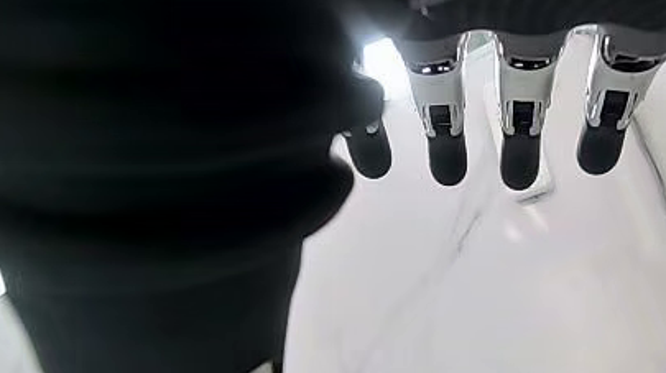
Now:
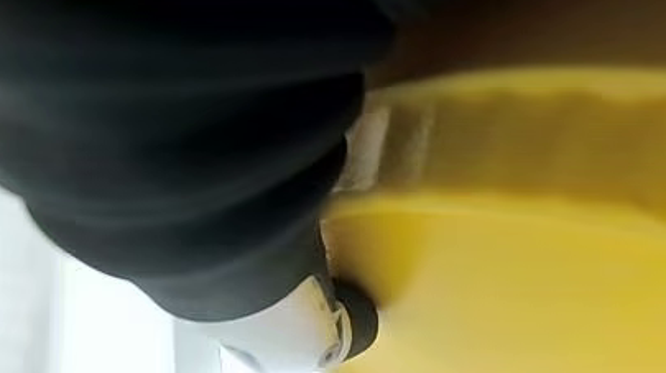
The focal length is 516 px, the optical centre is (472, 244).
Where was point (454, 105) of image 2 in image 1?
out of view
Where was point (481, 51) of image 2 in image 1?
out of view
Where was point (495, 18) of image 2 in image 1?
out of view
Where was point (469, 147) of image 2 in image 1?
out of view
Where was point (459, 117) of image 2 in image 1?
out of view
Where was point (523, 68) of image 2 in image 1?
out of view
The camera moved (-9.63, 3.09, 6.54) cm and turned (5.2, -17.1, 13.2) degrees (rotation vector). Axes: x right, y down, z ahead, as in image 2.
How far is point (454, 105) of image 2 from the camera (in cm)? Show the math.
Match in image 1: out of view, so can't triangulate
Estimated depth: about 6.6 cm
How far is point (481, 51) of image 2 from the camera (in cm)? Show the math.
Match in image 1: out of view, so can't triangulate
Estimated depth: about 6.6 cm
